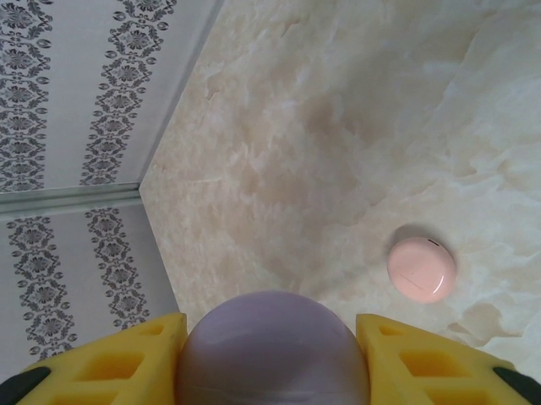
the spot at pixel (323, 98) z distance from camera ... 0.31 m
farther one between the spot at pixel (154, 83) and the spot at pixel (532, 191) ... the spot at pixel (154, 83)
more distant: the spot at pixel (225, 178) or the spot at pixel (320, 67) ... the spot at pixel (225, 178)
